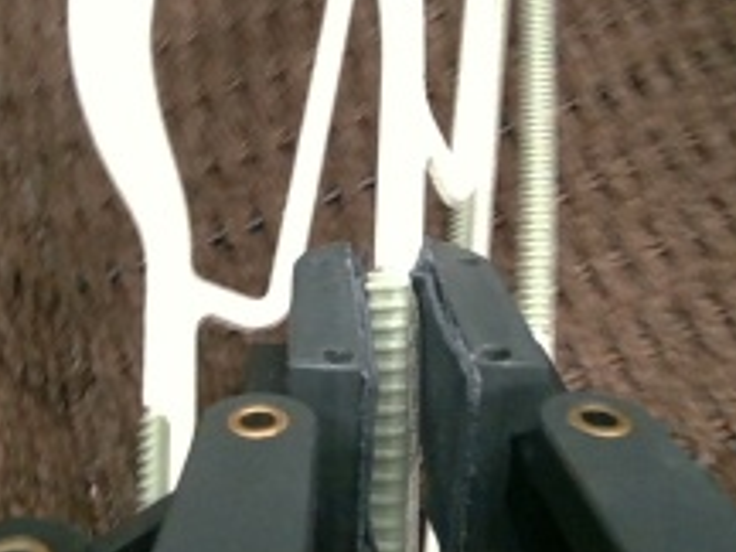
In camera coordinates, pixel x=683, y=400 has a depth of 8.3 in.
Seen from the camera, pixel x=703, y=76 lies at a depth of 9.8 in.
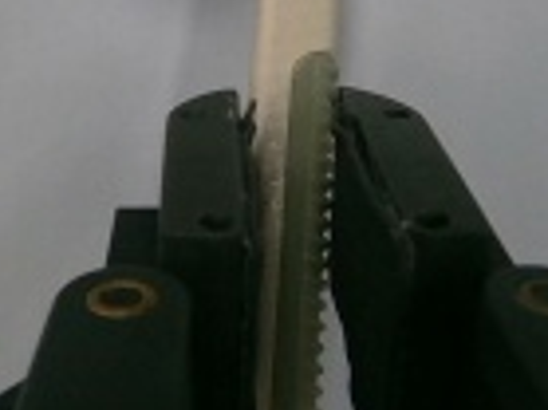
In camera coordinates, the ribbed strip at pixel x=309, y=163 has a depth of 3.8 in.
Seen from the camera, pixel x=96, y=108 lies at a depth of 5.1 in.
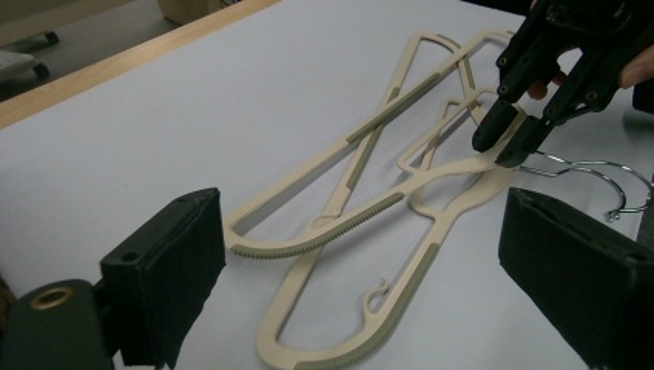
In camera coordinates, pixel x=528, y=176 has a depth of 10.7 in.
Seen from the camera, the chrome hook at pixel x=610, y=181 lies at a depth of 10.5 in.
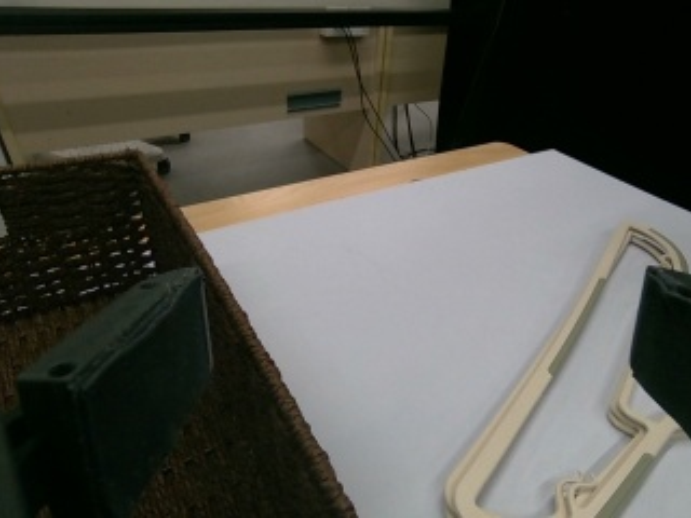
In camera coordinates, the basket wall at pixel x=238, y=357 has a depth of 8.3 in.
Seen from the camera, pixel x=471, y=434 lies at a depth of 11.8 in.
